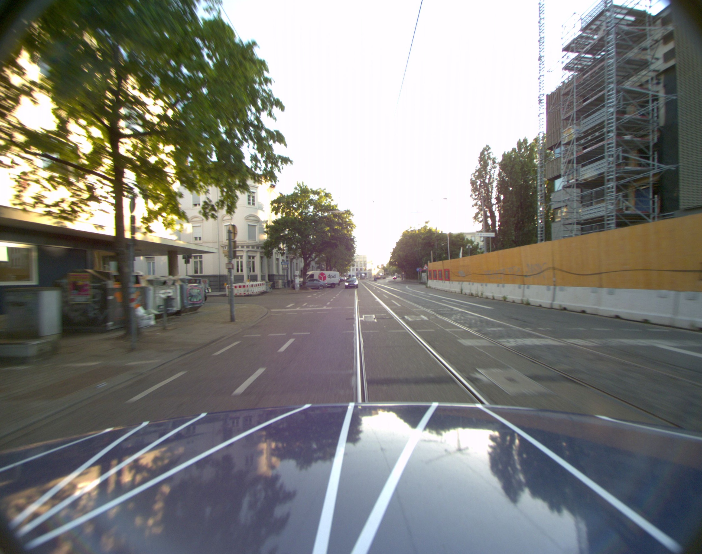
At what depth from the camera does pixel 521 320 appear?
8862mm

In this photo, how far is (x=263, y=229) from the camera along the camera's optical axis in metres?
28.7

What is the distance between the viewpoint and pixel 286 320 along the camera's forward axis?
1000 cm

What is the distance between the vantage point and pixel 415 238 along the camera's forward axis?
65861 millimetres

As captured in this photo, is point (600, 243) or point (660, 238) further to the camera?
point (600, 243)

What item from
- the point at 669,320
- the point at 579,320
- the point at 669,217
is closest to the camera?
the point at 669,320

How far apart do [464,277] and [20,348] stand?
21888 millimetres

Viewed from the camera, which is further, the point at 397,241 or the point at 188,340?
the point at 397,241

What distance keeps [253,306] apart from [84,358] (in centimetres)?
902

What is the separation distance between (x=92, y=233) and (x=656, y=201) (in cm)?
3618

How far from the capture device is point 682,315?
660cm

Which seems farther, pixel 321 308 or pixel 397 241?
pixel 397 241

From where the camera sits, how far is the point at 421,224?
5747cm

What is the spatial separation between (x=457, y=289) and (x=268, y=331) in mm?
17818

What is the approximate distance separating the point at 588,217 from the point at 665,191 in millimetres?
4424

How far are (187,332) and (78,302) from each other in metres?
2.79

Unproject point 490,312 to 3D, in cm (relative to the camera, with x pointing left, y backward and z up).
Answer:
(-609, -1085, -142)

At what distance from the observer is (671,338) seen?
250 inches

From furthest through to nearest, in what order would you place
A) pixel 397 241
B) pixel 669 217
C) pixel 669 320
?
pixel 397 241
pixel 669 217
pixel 669 320

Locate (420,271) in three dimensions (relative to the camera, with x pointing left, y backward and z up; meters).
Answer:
(-14.61, -53.17, 1.68)

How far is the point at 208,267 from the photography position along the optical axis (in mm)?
27374

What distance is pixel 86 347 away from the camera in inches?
237

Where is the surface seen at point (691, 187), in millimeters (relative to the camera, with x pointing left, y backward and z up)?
(-21305, -15514, 5792)
